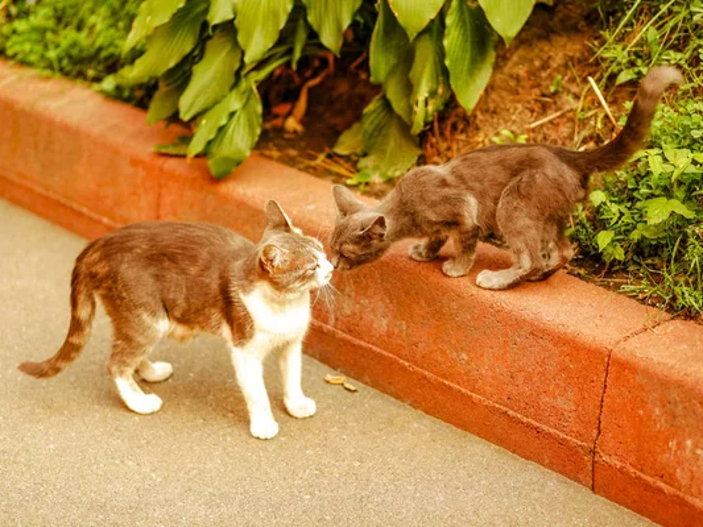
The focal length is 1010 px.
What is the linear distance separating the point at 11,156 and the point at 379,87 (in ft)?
7.39

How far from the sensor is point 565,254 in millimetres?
4090

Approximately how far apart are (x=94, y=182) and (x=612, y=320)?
3.08m

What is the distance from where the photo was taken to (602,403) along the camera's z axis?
3639 mm

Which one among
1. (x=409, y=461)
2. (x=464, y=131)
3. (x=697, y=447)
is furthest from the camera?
(x=464, y=131)

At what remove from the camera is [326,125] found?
18.3 feet

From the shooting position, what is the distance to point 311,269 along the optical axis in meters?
3.92

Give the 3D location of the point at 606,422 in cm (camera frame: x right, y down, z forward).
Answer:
(92, 58, 364)

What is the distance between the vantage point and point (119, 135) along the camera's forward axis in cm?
549

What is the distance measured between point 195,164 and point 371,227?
153cm

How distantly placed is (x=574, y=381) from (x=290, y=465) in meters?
1.15

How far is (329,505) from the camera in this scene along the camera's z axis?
3.70m

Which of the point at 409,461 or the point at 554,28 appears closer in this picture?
the point at 409,461

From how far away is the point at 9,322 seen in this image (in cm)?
491

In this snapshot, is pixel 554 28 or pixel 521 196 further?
pixel 554 28

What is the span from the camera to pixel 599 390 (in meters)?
3.64

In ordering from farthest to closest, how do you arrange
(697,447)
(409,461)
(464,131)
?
(464,131), (409,461), (697,447)

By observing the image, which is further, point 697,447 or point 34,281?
point 34,281

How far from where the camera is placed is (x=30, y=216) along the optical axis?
6.00 meters

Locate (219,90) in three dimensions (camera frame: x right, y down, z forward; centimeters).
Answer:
(-67, -88, 507)

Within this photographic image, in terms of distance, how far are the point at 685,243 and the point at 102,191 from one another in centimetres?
311

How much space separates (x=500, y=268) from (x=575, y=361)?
66cm

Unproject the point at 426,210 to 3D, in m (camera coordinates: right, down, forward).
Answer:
(0.31, -0.22, 4.10)
